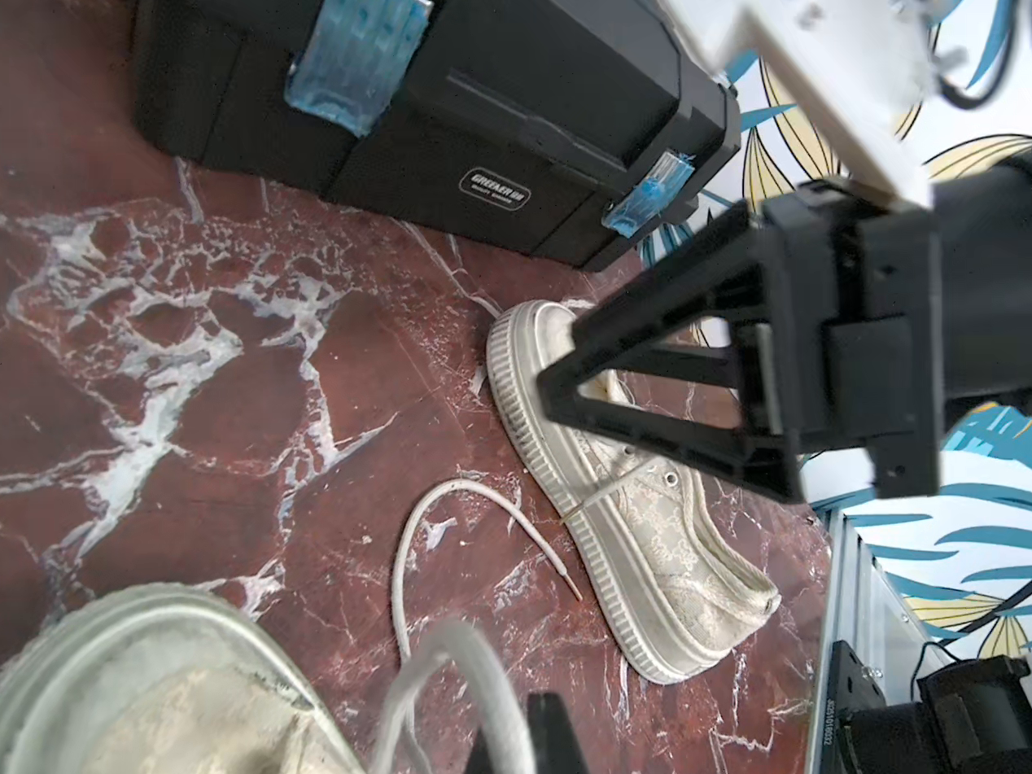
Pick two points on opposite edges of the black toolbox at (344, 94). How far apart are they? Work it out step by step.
Real span: about 38.9 cm
Opposite edges: (135, 94), (733, 94)
Span in pixels = 733 - 135 = 598 px
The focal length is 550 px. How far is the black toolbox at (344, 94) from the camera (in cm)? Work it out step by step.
Distance = focal length * real span / span in pixels = 550 * 38.9 / 598 = 35.8 cm
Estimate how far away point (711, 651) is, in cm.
32.4
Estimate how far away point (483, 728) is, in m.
0.08
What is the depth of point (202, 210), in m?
0.29
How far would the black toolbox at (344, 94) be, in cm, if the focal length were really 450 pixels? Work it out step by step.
Distance = focal length * real span / span in pixels = 450 * 38.9 / 598 = 29.3 cm
